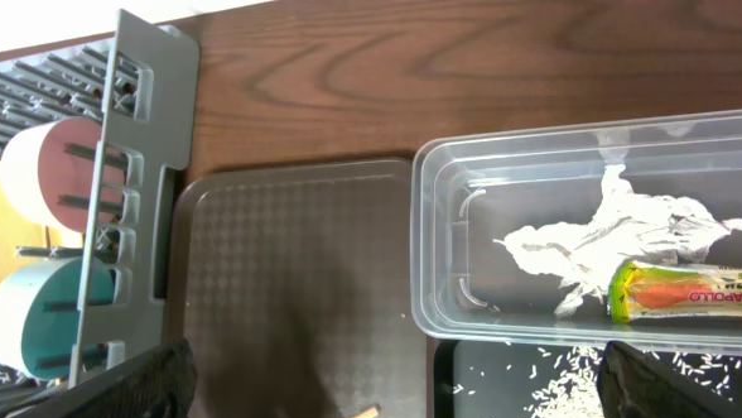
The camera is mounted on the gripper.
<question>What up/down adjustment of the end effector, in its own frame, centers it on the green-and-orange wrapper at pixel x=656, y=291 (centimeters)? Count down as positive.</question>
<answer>9.0</answer>
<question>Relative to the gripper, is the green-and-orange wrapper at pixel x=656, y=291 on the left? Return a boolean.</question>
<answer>False</answer>
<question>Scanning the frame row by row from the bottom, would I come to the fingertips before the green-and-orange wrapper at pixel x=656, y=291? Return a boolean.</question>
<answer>True</answer>
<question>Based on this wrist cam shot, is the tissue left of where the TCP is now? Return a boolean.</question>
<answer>False</answer>
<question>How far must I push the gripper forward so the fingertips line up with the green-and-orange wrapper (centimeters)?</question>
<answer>17.1</answer>
